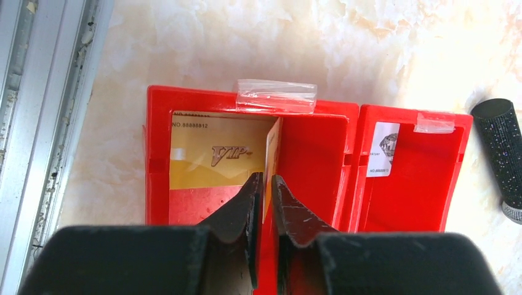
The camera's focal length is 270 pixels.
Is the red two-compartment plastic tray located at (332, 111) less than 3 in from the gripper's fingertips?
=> yep
